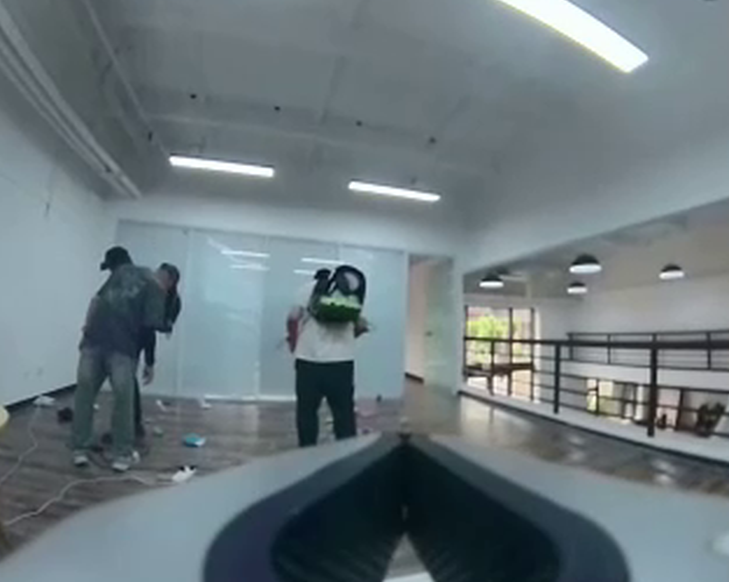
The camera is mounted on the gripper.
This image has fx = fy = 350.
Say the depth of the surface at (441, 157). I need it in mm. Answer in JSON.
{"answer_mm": 4223}
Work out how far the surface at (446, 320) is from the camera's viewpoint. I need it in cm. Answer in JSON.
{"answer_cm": 531.5}
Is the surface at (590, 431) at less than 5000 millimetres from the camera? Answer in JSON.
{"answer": true}
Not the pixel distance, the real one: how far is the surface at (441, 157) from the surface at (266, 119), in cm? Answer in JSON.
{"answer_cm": 217.7}
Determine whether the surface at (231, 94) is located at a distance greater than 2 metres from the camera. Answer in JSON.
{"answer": true}
